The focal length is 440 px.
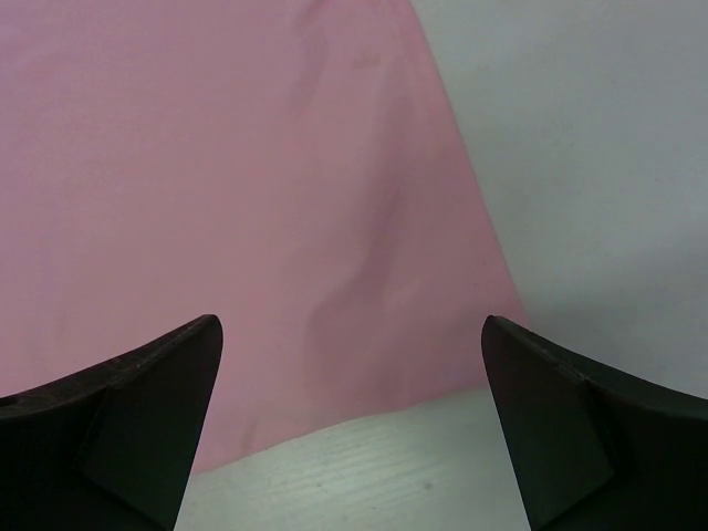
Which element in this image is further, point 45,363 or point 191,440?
point 45,363

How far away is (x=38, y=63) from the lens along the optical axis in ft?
1.041

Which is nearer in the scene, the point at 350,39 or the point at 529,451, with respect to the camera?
the point at 529,451

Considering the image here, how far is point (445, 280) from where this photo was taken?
0.834 feet

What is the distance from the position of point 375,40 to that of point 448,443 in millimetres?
248

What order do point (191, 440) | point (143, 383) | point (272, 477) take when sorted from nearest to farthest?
point (143, 383), point (191, 440), point (272, 477)

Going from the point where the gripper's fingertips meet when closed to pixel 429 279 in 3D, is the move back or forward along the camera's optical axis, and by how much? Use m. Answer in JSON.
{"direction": "forward", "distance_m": 0.107}

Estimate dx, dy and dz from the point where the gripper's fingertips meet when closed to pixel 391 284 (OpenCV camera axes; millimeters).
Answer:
(26, -6, 110)

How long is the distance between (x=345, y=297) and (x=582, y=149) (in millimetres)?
161

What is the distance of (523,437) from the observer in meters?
0.111

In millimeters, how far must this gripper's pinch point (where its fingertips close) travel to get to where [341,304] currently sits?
115

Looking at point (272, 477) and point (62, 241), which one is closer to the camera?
point (272, 477)

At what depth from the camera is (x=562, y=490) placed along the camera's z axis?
91 millimetres

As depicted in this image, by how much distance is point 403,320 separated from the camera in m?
0.257

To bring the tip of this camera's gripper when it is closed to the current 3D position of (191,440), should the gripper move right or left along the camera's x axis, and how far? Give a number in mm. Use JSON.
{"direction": "left", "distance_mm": 43}

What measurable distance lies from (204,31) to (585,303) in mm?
299

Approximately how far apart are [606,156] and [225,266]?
0.236 metres

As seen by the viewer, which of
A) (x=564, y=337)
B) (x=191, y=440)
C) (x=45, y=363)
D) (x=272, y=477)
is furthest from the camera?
(x=45, y=363)

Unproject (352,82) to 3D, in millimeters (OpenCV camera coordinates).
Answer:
(0, -115, 274)

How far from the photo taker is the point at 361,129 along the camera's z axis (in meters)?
0.270

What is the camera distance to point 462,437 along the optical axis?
0.246 meters

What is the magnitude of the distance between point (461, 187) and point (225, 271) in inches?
6.14

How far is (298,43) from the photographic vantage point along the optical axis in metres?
0.282

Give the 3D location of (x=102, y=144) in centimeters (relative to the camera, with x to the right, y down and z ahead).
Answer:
(-17.5, -8.4, 30.2)

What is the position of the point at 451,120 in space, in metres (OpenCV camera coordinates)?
(0.060, -0.087, 0.261)

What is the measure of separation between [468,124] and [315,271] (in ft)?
0.418

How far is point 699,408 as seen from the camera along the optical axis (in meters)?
0.070
